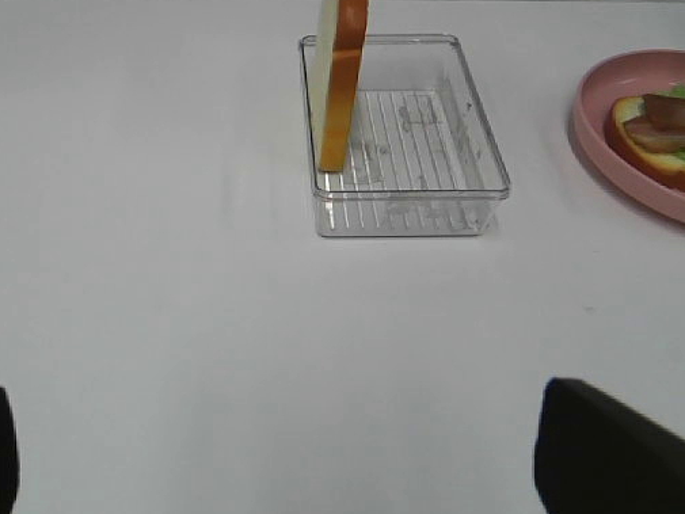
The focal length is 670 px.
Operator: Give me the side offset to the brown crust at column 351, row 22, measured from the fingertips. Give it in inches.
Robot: 2 in right
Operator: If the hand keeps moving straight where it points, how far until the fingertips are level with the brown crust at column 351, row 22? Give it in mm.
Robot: 362 mm
